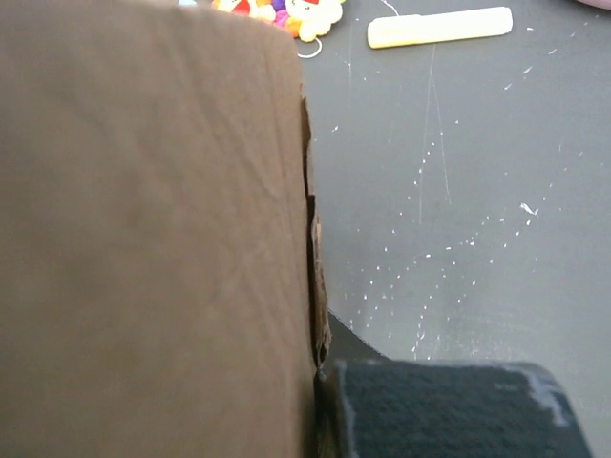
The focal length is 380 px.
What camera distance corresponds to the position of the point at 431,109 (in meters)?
0.308

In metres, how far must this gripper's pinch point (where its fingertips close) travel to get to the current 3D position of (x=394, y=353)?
0.144

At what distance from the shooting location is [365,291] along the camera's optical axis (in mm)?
275

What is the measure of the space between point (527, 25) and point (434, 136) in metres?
0.133

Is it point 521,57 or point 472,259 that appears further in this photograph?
point 521,57

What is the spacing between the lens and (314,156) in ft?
1.023

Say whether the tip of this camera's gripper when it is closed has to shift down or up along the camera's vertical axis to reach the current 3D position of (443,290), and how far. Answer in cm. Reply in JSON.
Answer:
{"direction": "down", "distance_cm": 2.2}

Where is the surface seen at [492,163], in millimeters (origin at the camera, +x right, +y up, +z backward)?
(145, 53, -288)

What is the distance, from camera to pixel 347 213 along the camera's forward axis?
0.964 feet

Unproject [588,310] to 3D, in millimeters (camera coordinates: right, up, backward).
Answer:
(192, -53, -250)

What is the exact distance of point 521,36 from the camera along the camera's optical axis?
0.315m

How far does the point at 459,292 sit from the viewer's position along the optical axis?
0.871 feet

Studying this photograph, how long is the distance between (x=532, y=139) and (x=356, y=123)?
13.8 cm

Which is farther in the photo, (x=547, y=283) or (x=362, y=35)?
(x=362, y=35)

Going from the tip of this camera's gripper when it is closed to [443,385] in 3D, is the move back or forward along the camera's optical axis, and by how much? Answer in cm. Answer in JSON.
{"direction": "back", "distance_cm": 11.7}

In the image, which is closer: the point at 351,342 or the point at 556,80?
the point at 351,342

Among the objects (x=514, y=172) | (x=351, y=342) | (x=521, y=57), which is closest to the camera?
(x=351, y=342)

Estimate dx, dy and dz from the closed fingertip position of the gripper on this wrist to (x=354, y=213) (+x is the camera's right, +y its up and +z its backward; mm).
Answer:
(42, 35, -144)

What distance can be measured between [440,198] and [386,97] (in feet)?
0.330

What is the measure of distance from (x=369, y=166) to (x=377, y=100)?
2.44 inches

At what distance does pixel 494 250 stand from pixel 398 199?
78 mm

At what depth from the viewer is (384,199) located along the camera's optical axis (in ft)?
0.960

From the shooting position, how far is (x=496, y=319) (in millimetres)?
257

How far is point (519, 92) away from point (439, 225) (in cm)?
13.3

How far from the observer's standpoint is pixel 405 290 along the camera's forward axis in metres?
0.271

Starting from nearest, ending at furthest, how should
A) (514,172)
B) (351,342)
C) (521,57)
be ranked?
1. (351,342)
2. (514,172)
3. (521,57)

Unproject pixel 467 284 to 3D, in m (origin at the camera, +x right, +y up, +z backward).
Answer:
(0.116, -0.038, -0.266)
